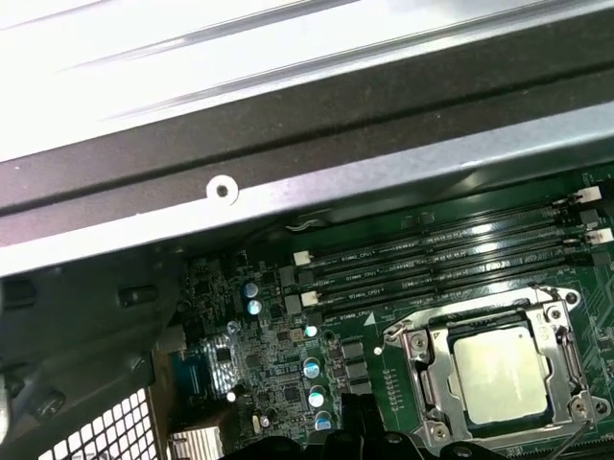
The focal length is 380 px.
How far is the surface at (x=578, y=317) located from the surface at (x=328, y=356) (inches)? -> 4.9 in
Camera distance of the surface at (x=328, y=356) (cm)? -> 19.6 cm
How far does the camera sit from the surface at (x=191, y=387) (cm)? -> 19.9 cm
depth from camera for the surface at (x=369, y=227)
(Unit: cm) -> 19.6 cm
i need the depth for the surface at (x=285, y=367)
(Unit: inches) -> 7.8 in
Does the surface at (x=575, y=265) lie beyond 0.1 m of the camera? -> Yep
